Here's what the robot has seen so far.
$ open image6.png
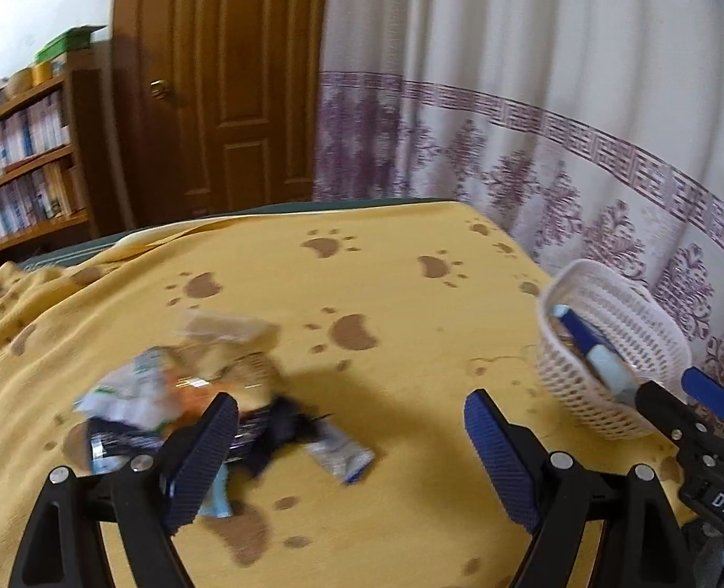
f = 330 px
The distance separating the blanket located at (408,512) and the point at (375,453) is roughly 0.047 m.
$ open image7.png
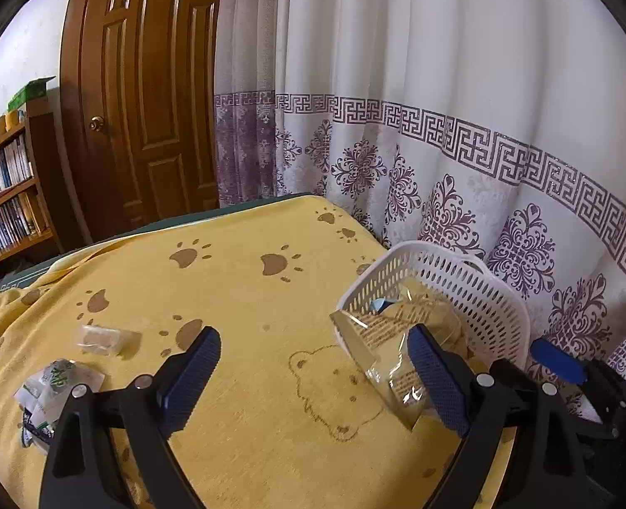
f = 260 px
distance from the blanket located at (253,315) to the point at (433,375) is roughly 0.217 m
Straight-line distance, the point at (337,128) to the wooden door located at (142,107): 1.003 m.
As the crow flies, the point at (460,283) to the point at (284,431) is 0.227 m.
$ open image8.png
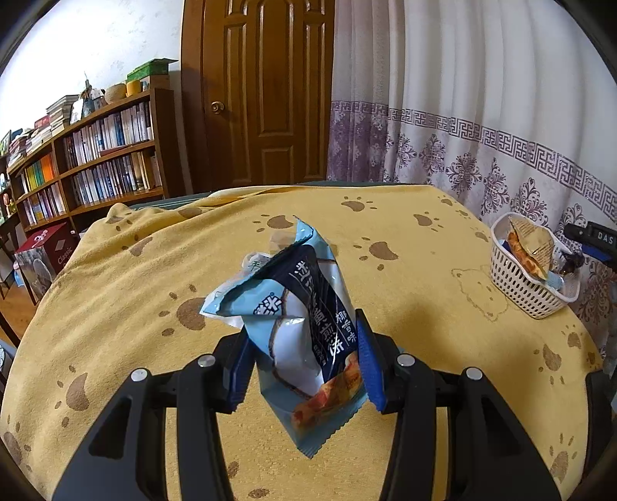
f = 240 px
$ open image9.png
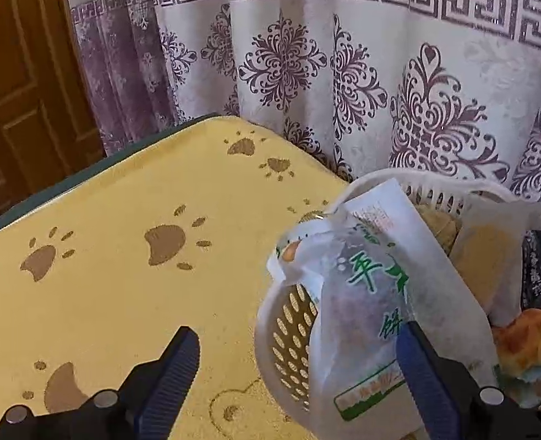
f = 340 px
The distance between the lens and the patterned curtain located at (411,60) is 0.216 m.
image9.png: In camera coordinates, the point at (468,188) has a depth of 0.182 m.
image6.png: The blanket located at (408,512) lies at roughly 0.168 m from the camera.
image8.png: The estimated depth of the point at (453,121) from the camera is 0.440 m.
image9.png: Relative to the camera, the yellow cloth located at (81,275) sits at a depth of 0.249 m.
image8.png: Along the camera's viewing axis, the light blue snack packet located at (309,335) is 0.095 m out.
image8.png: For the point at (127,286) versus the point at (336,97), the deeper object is the point at (336,97).
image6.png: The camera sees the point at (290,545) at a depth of 0.145 m.
